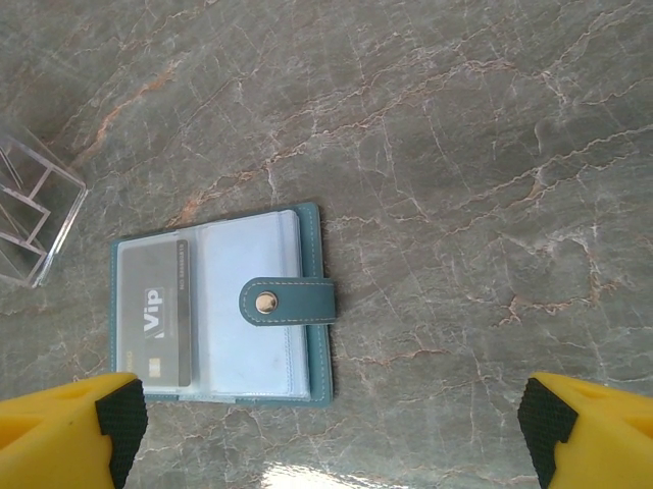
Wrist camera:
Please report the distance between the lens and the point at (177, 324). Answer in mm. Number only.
233
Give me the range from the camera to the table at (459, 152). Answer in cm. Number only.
18.7
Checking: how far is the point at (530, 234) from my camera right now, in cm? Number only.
17.0
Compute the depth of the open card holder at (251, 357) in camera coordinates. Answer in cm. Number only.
21.0
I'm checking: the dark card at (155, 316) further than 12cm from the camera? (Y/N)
Y.
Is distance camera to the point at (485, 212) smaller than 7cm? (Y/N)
N.
